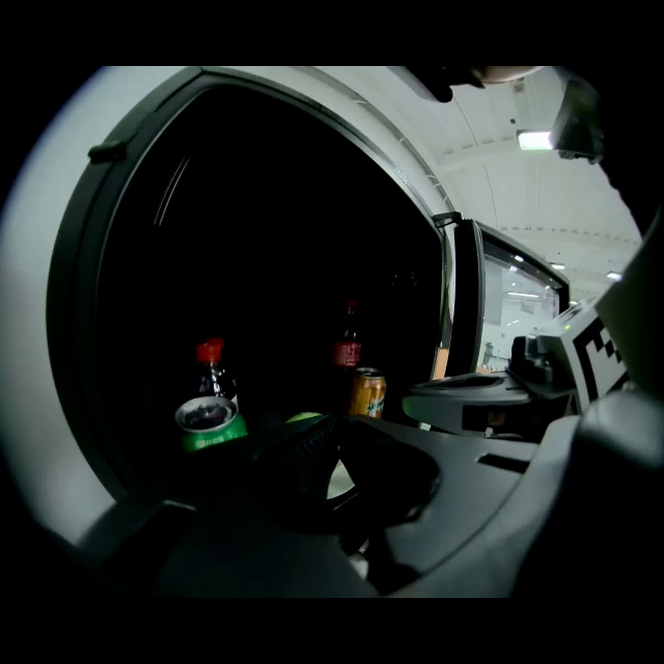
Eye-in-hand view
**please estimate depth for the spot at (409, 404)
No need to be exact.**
13 cm

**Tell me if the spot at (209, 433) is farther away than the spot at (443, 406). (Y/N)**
N

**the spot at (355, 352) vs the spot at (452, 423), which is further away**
the spot at (355, 352)

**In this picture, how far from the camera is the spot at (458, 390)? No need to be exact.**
10 cm

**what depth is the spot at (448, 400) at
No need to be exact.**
11 cm

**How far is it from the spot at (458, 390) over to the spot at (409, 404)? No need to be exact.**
5 cm

